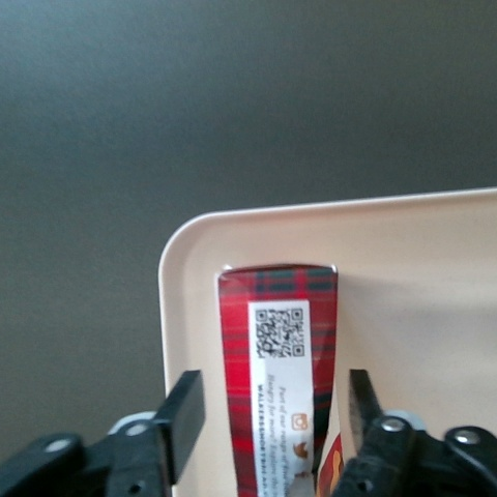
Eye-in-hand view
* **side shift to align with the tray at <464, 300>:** Right 105 millimetres.
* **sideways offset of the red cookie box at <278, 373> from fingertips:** Right 5 millimetres.
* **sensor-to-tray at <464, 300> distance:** 228 millimetres.
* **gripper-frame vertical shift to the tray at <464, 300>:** Up 15 millimetres.
